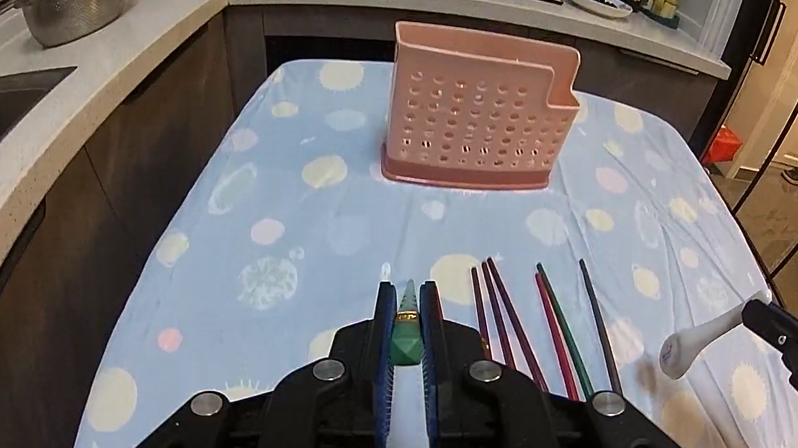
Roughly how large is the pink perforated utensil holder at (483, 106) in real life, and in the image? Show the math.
Real size ≈ 15.8 cm
Opposite edges: (474, 188), (491, 33)
Apparent size = √((491 - 474)² + (188 - 33)²) = 156 px
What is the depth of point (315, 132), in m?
0.448
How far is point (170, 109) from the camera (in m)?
0.605
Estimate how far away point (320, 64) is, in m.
0.545
